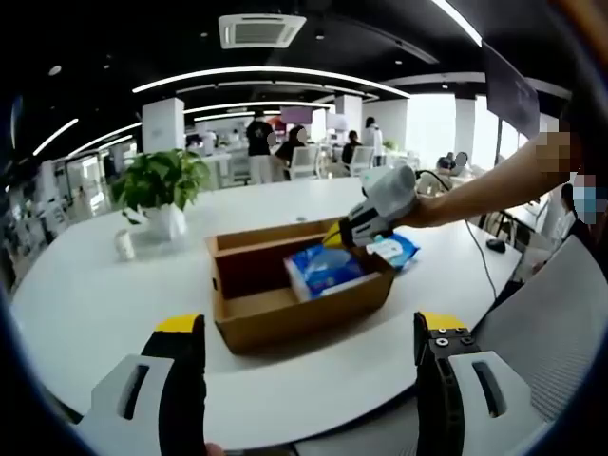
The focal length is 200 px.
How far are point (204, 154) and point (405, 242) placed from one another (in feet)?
18.219

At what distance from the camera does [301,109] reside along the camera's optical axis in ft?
10.550

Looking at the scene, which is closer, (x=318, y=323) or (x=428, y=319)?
(x=428, y=319)

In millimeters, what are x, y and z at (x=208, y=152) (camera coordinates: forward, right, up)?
(4738, -2794, 1999)

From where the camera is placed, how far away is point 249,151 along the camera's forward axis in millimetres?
2805

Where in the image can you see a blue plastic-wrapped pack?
(323, 271)

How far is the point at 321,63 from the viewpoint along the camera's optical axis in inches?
144.78

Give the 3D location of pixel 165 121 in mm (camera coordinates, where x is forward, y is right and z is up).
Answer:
(3842, -3935, 2836)

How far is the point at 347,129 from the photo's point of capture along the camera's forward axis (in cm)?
396.2

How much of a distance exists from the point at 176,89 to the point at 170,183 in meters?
5.679

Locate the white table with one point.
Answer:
(85, 304)

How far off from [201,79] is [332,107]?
473.1cm

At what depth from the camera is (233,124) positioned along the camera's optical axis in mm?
5944

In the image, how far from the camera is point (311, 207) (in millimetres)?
825

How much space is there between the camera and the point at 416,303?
13.53 inches

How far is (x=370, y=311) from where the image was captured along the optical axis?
1.098 ft

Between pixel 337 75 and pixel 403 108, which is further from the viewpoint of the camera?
pixel 403 108

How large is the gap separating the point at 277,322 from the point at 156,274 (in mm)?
389

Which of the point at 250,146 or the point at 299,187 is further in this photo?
the point at 250,146
